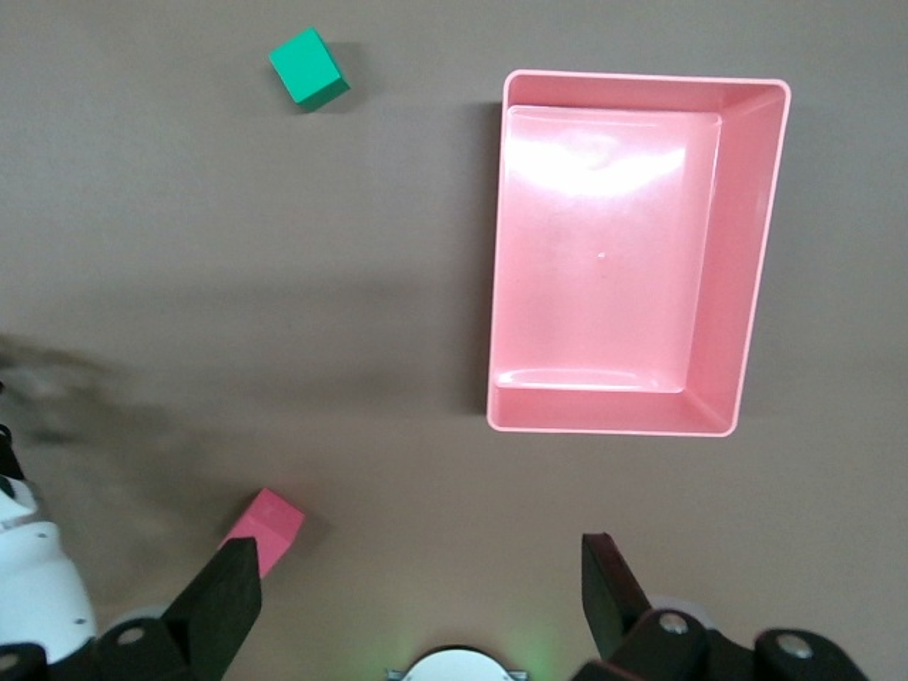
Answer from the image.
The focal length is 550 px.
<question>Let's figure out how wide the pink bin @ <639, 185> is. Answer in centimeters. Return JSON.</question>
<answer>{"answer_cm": 25.3}</answer>
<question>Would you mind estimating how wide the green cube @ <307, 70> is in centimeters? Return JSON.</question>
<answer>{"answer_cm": 4.8}</answer>
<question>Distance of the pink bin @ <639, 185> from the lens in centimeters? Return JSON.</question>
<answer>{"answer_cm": 56.9}</answer>
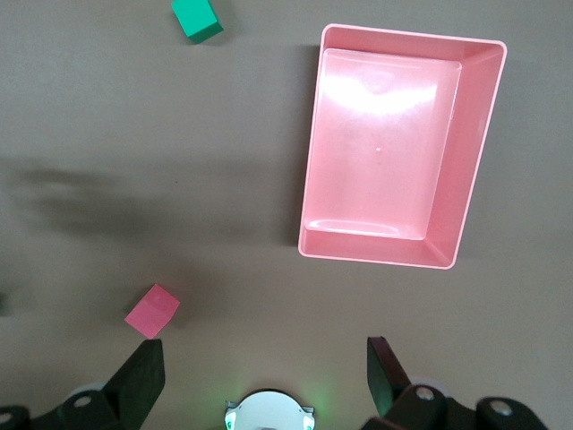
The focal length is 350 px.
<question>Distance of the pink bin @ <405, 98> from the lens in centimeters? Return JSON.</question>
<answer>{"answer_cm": 55.5}</answer>
